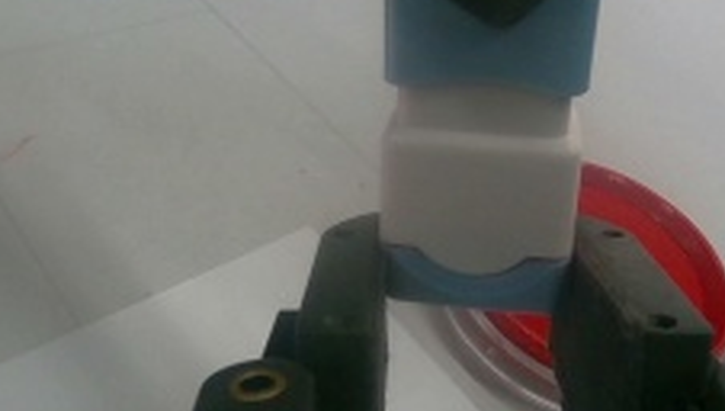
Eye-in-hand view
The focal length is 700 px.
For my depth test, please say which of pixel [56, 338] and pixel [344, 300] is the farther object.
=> Pixel [56, 338]
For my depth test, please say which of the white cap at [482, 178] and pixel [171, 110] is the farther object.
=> Pixel [171, 110]
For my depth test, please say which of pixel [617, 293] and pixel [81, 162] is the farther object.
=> Pixel [81, 162]
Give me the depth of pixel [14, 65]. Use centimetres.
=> About 20.9 cm
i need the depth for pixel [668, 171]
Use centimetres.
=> About 23.4 cm
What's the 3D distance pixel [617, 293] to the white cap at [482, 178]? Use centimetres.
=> About 2.2 cm
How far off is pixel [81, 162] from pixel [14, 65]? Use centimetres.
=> About 4.5 cm
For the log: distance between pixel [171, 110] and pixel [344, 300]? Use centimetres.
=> About 14.7 cm
